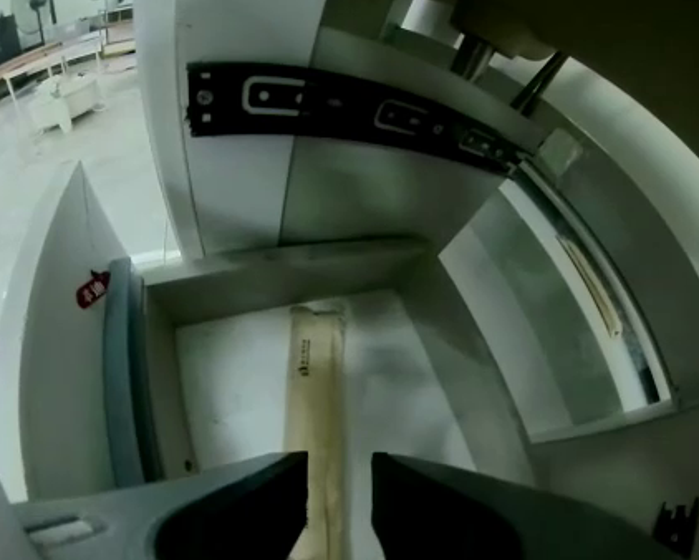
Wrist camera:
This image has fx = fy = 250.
Of the drawer floor near (403,386) and the point at (174,159), nearest the camera position is the point at (174,159).
The camera depth at the point at (116,410) is 6.6 cm.
The z-distance from the camera to the point at (312,353) is 17.6 cm.
Between the drawer floor near (403,386) and the point at (234,396), the distance is 13.2 cm.
